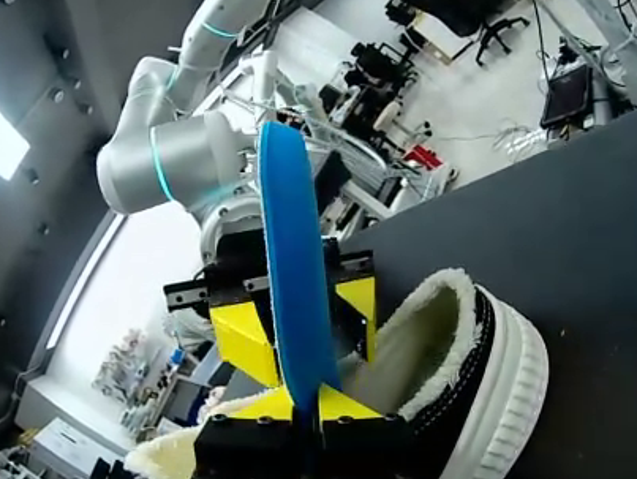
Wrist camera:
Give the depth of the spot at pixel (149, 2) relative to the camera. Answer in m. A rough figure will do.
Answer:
2.36
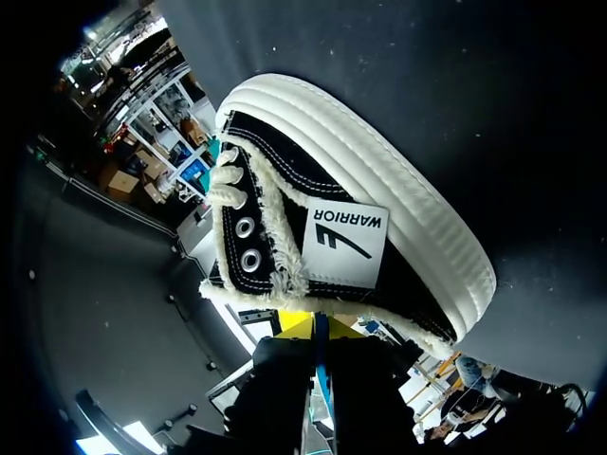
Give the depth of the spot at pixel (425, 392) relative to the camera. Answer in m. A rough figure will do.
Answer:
1.94
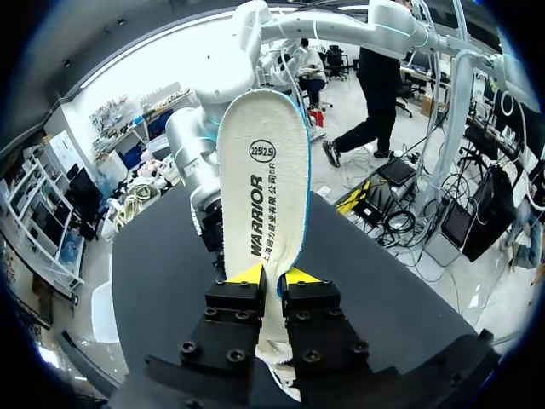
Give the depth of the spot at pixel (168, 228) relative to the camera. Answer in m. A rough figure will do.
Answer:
0.48
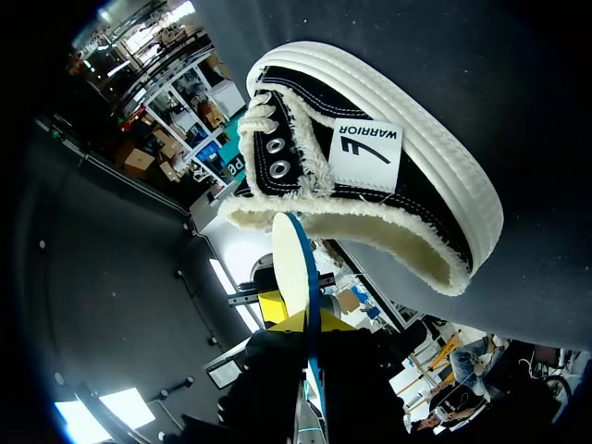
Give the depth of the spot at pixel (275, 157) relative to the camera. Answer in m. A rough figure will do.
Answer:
0.10
